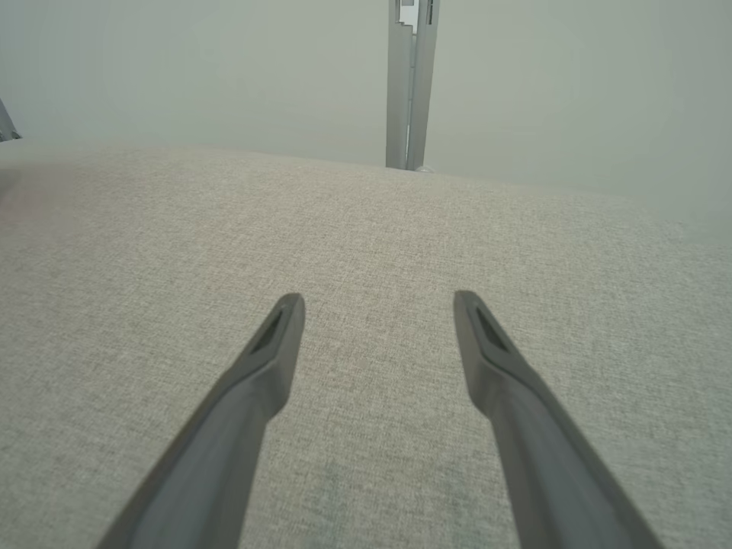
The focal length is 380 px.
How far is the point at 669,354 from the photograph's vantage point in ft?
0.622

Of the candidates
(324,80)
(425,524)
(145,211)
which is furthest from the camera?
(324,80)

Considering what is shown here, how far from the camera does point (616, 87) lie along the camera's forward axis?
523mm

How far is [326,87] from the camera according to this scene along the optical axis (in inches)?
24.14

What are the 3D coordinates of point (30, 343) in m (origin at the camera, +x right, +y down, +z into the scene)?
(-0.175, 0.036, 0.189)

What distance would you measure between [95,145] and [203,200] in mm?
222

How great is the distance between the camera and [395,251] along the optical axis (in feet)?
0.819

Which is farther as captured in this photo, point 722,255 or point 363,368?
point 722,255

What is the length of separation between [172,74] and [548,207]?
0.680 metres

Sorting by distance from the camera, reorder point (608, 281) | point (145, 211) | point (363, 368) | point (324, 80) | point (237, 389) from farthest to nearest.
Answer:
1. point (324, 80)
2. point (145, 211)
3. point (608, 281)
4. point (363, 368)
5. point (237, 389)

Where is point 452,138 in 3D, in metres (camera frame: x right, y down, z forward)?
(0.145, -0.227, 0.626)

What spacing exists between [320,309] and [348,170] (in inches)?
7.70

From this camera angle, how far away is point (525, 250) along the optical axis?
0.256m

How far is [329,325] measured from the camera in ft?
0.652

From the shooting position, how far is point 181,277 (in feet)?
0.744

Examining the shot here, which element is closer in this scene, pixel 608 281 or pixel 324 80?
pixel 608 281

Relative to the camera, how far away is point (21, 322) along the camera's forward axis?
0.201m

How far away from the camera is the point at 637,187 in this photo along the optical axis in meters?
0.598

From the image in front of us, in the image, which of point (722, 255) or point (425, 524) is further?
point (722, 255)

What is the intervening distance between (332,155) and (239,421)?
2.172 ft

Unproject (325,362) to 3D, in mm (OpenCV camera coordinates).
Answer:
(-19, 43, 181)

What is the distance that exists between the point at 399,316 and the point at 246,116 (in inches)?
24.15

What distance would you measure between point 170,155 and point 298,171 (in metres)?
0.144
